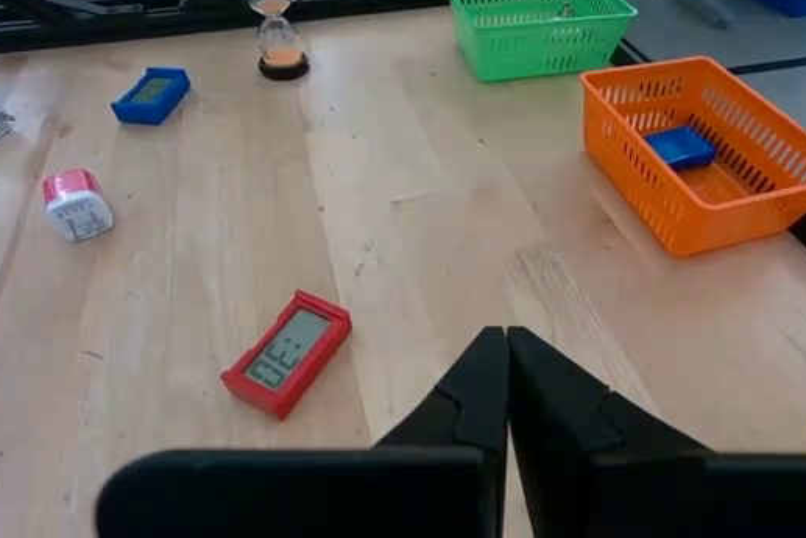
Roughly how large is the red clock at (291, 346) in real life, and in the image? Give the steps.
Actual span ~ 6.3 cm
Edges: (247, 403), (327, 302)
Span in the image = sqrt((327 - 247)**2 + (403 - 302)**2) = 129 px
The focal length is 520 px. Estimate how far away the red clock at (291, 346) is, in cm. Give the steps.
Depth = focal length * actual span / span in the image = 520 * 6.3 / 129 = 25.4 cm
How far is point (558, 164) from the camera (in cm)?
38.6
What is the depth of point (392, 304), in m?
0.30
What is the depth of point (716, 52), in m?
2.14
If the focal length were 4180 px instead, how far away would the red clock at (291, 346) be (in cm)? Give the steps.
Depth = focal length * actual span / span in the image = 4180 * 6.3 / 129 = 204.1 cm
